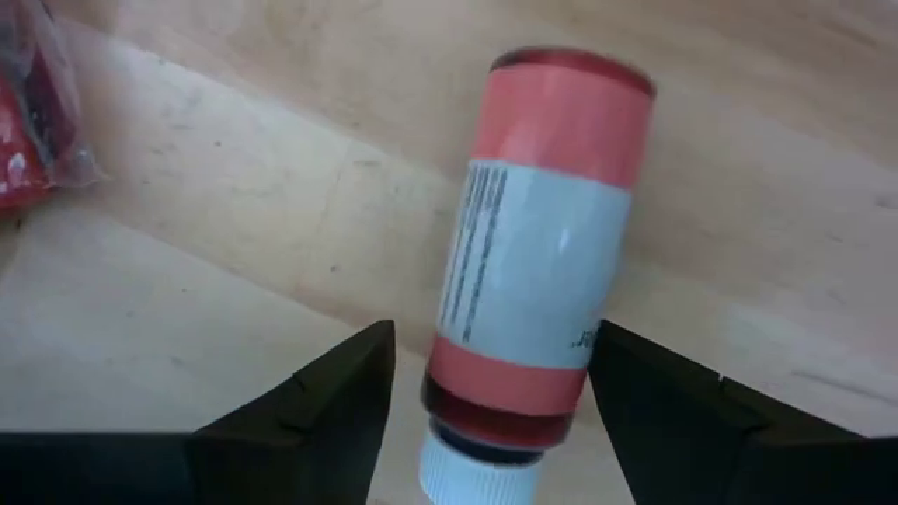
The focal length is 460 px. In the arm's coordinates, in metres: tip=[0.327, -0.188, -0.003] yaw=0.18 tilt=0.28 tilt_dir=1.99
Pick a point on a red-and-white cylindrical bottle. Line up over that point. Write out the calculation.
Red-and-white cylindrical bottle: pixel (540, 267)
Spot straight below the gripper: (495, 336)
Error right in the image ≈ 0.008 m
Error up in the image ≈ 0.019 m
Image right, in the arm's axes = (cos(yaw), sin(yaw)) = (cos(0.18), sin(0.18)) = (0.984, 0.179)
Image up, in the arm's axes = (-sin(yaw), cos(yaw)) = (-0.179, 0.984)
Move = error right · image right + error up · image up = 0.008 · (0.984, 0.179) + 0.019 · (-0.179, 0.984) = (0.004, 0.020) m
Goal = tip + move = (0.327, -0.188) + (0.004, 0.020) = (0.331, -0.168) m
Length of the move = √(0.004² + 0.020²) = 0.02040 m
Lined up to begin with (within 0.02 m)? 0.02040 ≥ 0.02, so no
